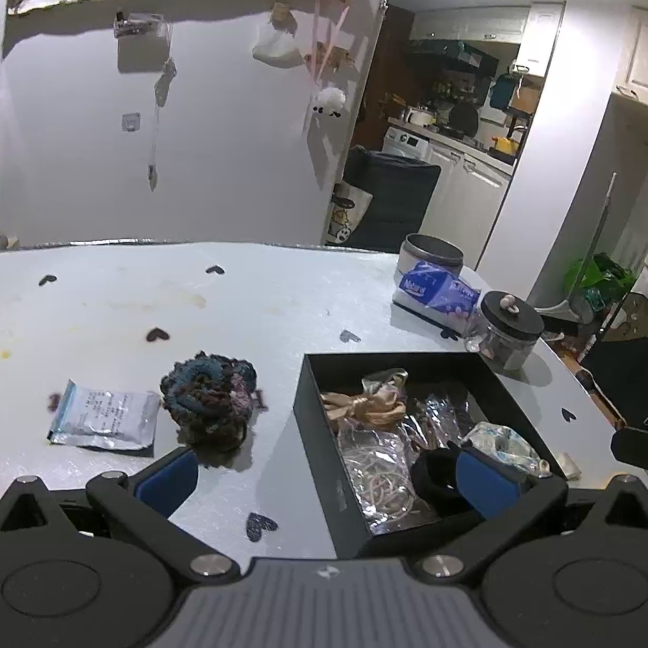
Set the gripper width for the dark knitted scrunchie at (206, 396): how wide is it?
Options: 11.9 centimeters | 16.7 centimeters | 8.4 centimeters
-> 8.4 centimeters
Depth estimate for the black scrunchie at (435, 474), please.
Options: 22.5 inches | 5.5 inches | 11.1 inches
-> 11.1 inches
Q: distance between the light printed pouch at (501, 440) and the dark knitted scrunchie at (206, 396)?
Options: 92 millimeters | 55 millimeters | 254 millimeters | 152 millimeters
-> 254 millimeters
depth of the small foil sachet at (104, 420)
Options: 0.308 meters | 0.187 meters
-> 0.308 meters
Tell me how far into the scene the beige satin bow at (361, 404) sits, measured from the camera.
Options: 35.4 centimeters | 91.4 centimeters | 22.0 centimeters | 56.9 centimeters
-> 35.4 centimeters
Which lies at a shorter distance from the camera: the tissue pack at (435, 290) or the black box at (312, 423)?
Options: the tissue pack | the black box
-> the black box
